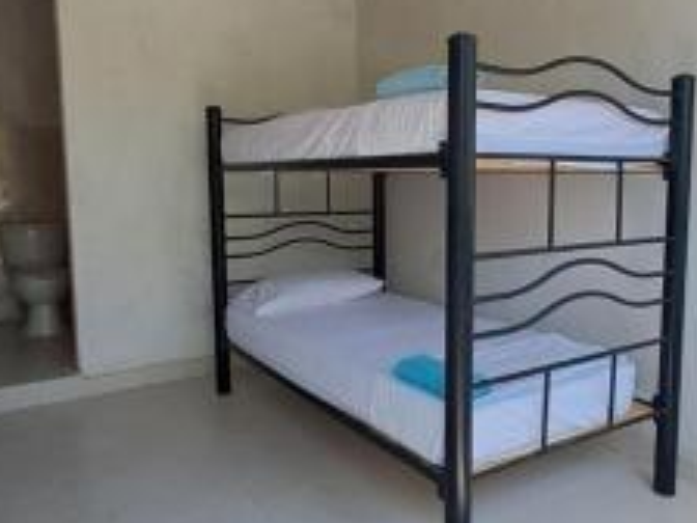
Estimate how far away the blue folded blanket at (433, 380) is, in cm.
195.0
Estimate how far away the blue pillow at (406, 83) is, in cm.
206.9
